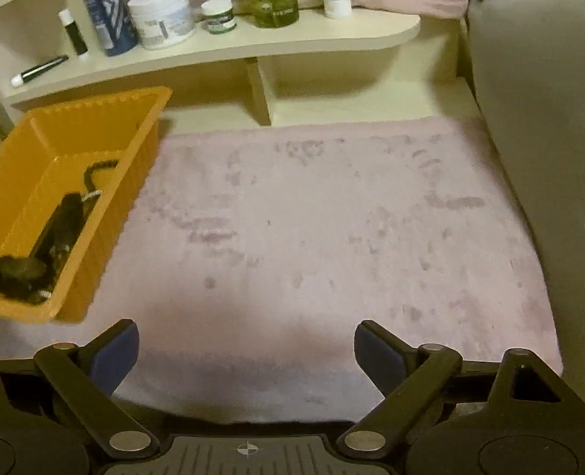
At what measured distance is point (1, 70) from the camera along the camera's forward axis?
0.384 meters

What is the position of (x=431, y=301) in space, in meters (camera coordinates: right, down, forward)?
(0.099, 0.045, 0.271)

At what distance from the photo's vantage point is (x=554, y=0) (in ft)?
0.764

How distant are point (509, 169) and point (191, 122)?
1.144 ft

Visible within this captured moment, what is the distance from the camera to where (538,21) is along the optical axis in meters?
0.245

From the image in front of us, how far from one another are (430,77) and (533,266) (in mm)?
279

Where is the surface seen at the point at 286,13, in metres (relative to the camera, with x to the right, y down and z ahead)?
(-0.001, -0.220, 0.352)

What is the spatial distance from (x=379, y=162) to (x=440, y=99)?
5.67 inches

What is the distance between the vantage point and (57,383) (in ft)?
0.220

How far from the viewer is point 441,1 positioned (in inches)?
13.74

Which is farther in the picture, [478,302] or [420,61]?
[420,61]

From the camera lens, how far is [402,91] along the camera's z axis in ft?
1.456

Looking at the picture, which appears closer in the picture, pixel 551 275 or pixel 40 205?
pixel 551 275

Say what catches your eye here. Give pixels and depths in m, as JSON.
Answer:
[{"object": "jewelry", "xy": [50, 245], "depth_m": 0.312}, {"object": "bare pink cover", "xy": [328, 235], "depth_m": 0.318}, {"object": "white jar", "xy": [162, 15], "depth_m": 0.346}, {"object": "grey cushion", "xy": [580, 160], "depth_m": 0.222}, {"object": "cream shelf", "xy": [302, 37], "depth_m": 0.346}, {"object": "blue spray bottle", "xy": [101, 5], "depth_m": 0.339}]

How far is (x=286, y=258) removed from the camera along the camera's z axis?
30.9cm

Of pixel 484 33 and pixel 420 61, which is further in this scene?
pixel 420 61

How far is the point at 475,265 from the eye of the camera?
0.282 m

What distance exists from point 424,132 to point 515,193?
113 mm
